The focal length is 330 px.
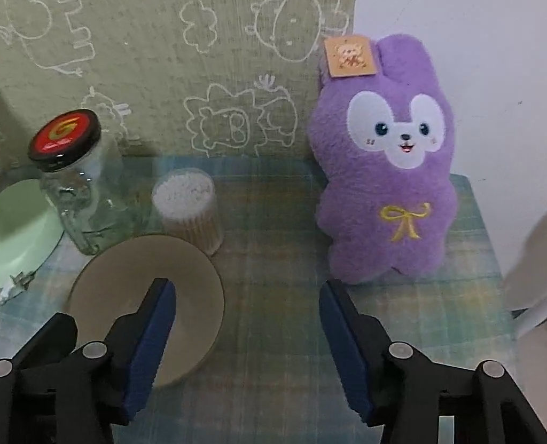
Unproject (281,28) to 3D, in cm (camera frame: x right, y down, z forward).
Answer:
(1.1, -17.8, 26.7)

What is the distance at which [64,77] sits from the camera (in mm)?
297

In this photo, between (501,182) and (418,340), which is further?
(501,182)

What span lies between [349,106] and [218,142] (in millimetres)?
181

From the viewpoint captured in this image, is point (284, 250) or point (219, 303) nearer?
point (219, 303)

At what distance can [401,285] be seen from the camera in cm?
29.7

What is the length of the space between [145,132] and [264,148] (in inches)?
5.81

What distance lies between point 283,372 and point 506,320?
231 millimetres

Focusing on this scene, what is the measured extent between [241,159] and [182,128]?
80 millimetres

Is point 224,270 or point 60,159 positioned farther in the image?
point 224,270

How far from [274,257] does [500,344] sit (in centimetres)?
25.0

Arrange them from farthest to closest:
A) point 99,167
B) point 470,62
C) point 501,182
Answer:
point 501,182 > point 470,62 > point 99,167

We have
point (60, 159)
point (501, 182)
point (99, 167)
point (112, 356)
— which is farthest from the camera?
point (501, 182)

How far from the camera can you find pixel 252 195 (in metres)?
0.368

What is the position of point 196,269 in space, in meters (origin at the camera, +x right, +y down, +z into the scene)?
(-0.057, 0.037, 0.243)

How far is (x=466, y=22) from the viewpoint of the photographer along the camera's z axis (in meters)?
0.239

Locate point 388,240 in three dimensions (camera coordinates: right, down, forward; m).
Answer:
(0.095, 0.016, 0.261)

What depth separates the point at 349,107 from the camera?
24.9 centimetres

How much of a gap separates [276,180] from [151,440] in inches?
11.71

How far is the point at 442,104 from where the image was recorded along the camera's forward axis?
25.1 cm

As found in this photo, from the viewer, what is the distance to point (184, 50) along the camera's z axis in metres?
0.285

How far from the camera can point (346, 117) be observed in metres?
0.251

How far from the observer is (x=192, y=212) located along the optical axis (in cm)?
27.0
